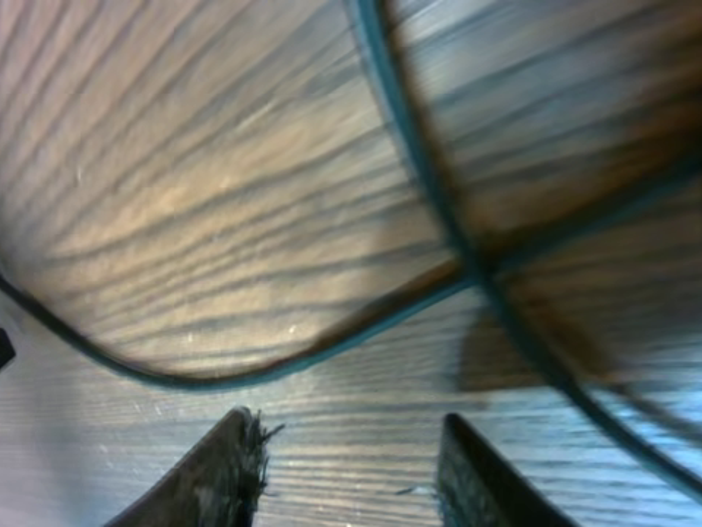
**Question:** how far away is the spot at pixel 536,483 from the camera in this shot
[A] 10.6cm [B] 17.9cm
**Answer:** A

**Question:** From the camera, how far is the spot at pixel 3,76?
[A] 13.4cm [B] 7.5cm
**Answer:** A

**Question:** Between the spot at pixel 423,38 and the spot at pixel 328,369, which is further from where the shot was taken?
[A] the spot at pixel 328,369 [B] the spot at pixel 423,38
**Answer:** A

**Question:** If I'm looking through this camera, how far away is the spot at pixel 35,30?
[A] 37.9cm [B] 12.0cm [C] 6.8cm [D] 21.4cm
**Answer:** B

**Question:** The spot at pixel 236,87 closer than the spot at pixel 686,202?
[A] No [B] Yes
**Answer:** A

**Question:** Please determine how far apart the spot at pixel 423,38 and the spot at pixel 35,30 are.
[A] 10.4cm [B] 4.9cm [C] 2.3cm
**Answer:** A

